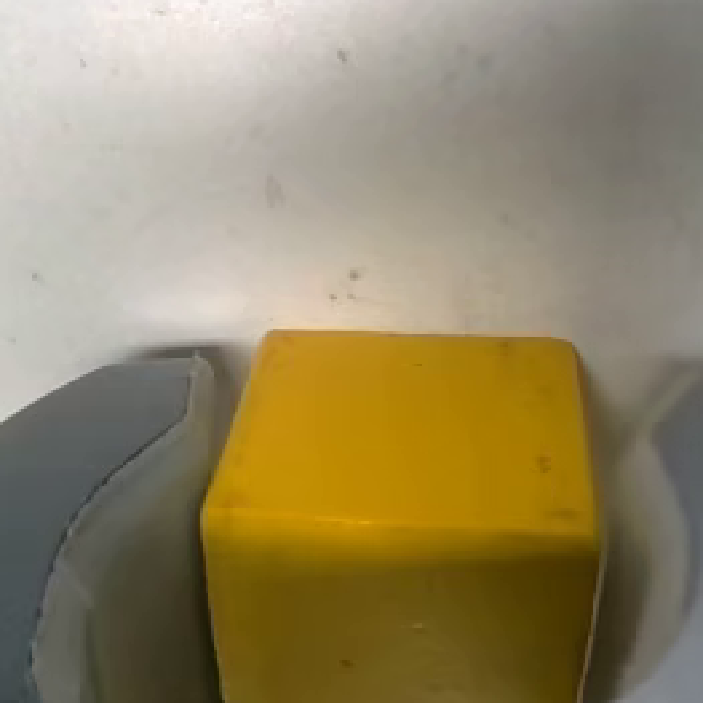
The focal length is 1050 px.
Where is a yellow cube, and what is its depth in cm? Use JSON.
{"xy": [404, 559], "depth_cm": 10.6}
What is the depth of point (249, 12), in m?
0.117
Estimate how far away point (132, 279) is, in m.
0.140
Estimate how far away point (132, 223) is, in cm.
13.5
